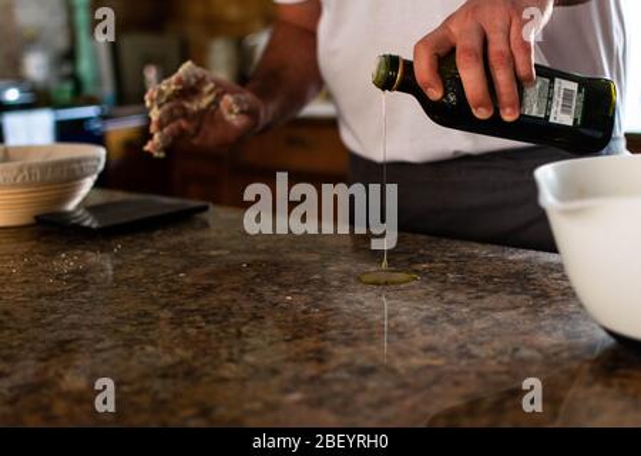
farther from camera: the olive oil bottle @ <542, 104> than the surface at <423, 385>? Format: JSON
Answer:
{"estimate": true}
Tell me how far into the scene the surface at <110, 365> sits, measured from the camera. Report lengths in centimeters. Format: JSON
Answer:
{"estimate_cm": 117}
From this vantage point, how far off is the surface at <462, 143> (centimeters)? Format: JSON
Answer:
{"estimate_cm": 167}
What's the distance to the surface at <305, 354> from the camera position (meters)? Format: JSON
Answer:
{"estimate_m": 1.18}
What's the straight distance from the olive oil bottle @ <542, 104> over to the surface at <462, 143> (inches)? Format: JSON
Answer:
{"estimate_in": 13}
